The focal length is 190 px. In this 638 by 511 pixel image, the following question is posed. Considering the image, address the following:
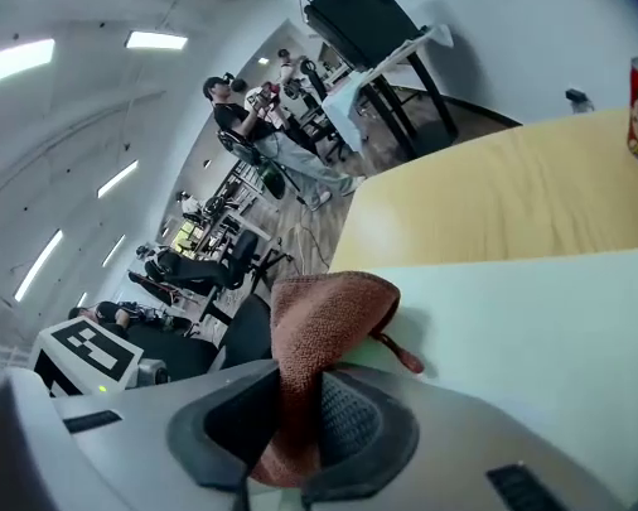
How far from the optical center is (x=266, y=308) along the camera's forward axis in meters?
0.974

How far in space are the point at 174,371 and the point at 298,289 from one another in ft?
3.632

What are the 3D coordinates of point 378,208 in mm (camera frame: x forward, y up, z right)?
(285, 71, 92)

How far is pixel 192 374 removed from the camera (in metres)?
0.767

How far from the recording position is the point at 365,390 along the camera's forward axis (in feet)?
0.220

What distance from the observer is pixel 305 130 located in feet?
7.432

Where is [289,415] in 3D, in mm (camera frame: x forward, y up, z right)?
(81, -84, -14)

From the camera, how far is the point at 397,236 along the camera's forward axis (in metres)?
0.233

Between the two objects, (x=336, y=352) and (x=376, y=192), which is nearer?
(x=336, y=352)

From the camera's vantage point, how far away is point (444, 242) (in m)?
0.183

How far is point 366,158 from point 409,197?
1992mm

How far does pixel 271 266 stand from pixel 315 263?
29.58 inches

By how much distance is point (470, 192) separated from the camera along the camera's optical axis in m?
0.185

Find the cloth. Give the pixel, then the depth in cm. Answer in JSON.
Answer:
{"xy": [320, 323], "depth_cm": 9.6}

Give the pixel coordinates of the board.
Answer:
(528,323)

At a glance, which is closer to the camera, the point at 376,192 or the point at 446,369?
the point at 446,369

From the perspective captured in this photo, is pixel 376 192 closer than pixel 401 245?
No

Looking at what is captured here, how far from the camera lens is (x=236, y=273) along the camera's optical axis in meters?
1.689

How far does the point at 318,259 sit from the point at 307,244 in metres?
0.331
